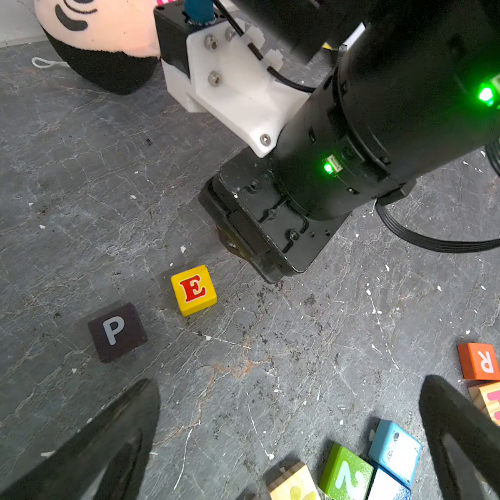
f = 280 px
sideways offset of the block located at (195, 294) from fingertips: left 7.6cm
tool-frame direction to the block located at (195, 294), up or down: down
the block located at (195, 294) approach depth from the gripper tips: 11.8cm
